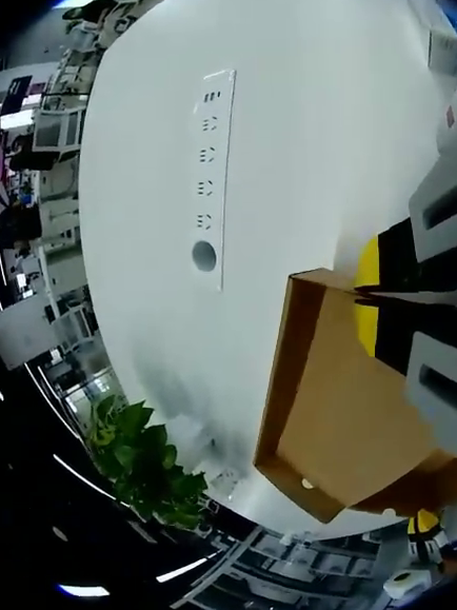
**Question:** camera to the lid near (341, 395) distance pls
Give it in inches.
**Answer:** 6.5

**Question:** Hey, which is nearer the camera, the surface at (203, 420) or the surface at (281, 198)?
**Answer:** surface at (281, 198)

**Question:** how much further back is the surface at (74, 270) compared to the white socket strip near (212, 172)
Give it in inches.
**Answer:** 80.3

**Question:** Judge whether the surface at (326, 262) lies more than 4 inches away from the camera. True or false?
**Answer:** true

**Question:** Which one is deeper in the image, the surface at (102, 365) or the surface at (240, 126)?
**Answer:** surface at (102, 365)

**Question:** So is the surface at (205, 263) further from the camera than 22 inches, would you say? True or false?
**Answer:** false

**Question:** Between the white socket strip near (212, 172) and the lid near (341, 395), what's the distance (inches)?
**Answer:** 10.7

